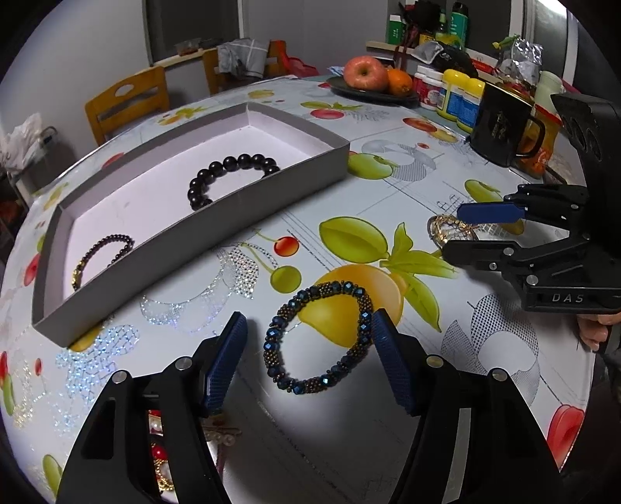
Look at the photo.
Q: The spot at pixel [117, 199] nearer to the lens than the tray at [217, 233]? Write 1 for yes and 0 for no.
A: 0
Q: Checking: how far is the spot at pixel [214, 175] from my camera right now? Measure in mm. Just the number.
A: 212
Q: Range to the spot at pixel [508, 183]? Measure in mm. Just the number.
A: 231
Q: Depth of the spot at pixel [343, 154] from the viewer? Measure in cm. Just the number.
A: 18.6
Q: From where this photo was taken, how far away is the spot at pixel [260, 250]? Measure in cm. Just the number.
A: 15.9
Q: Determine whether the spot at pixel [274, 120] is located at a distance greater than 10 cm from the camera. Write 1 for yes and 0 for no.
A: 1
